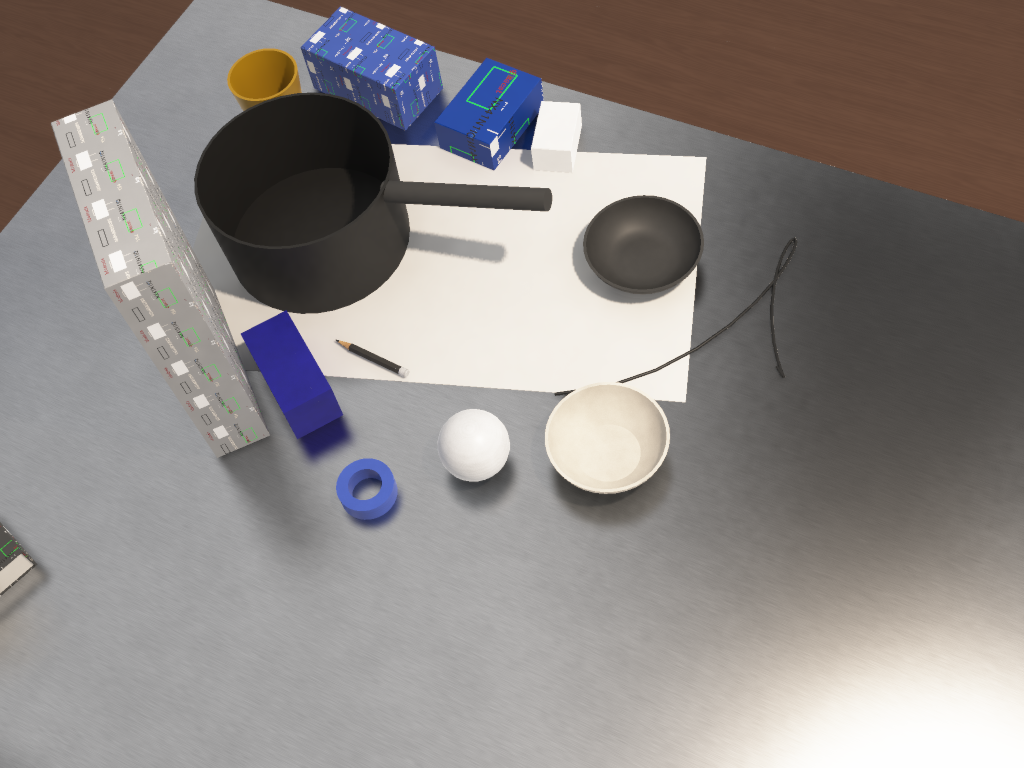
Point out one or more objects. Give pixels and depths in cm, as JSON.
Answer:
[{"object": "pot", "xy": [313, 193], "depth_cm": 135.8}, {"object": "bowl", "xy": [607, 437], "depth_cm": 116.9}]

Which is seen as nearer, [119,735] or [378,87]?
[119,735]

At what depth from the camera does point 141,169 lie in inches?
41.51

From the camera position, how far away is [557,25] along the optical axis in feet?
7.747

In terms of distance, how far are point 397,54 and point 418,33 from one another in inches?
42.06

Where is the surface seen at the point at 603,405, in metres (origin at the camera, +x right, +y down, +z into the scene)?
(0.086, 0.020, 1.173)

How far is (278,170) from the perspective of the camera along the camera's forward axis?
4.458ft

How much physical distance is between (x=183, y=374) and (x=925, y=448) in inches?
26.28

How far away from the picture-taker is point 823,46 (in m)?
2.264

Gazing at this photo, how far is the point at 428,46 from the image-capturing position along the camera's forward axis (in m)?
1.369

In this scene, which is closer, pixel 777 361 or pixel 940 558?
pixel 940 558

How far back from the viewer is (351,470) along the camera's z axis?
3.814 feet

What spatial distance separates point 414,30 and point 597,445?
4.780 feet

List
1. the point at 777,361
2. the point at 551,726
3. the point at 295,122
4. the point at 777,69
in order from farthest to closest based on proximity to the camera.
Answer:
the point at 777,69
the point at 295,122
the point at 777,361
the point at 551,726

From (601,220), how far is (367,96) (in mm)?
317

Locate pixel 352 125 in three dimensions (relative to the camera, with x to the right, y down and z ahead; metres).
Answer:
(-0.167, -0.270, 1.302)

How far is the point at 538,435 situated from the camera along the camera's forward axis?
3.880 ft

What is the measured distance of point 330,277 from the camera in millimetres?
1233
